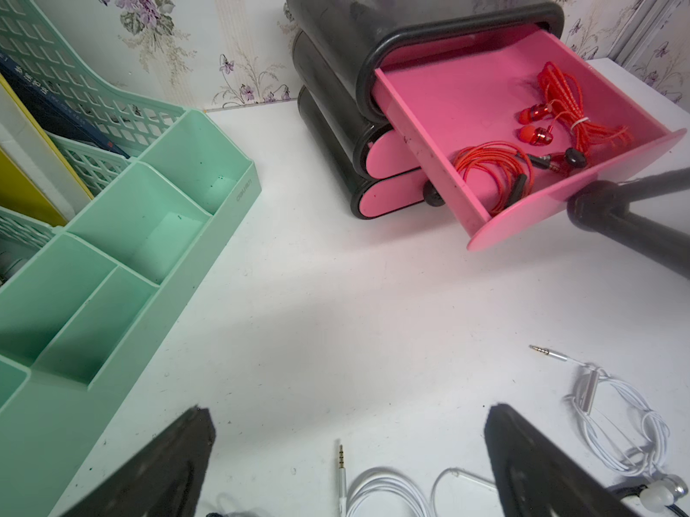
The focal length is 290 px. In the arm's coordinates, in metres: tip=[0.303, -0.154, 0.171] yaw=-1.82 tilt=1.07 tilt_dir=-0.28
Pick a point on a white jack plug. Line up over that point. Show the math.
White jack plug: at (340, 461)
Going straight down, the gripper lands at: (340, 447)
Gap right in the picture ≈ 0.000 m
Gap up in the picture ≈ -0.008 m
Picture right, in the arm's axes = (cos(yaw), sin(yaw)) = (cos(-1.82), sin(-1.82)) = (-0.247, -0.969)
Picture up, in the arm's axes = (-sin(yaw), cos(yaw)) = (0.969, -0.247)
Move = gap right * picture right + gap up * picture up = 0.000 * (-0.247, -0.969) + (-0.008) * (0.969, -0.247) = (-0.008, 0.002) m
Target = tip + move = (0.303, -0.154) + (-0.008, 0.002) = (0.295, -0.152) m
Length of the move = sqrt((-0.008)^2 + 0.002^2) = 0.008 m
Lined up already (within 0.02 m)? 0.008 < 0.02, so yes
